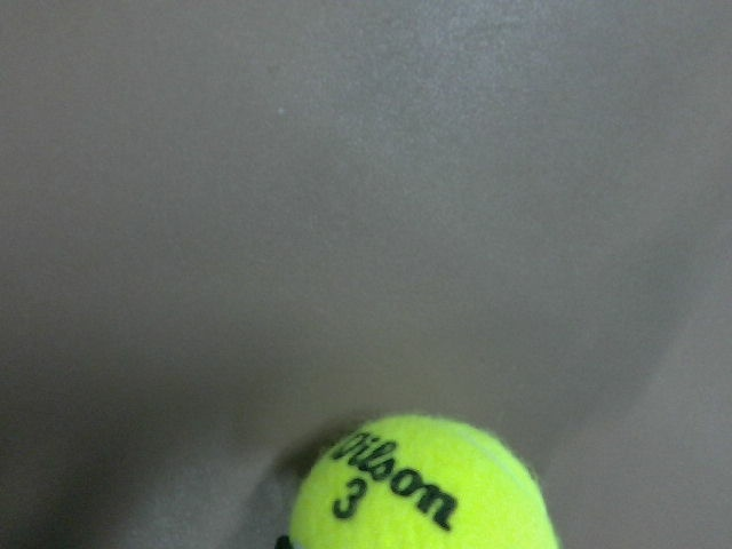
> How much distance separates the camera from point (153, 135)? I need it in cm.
14.5cm
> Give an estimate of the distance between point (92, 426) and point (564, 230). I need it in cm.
15.3cm
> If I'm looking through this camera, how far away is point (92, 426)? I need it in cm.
15.2cm
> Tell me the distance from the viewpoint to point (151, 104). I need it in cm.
14.4cm
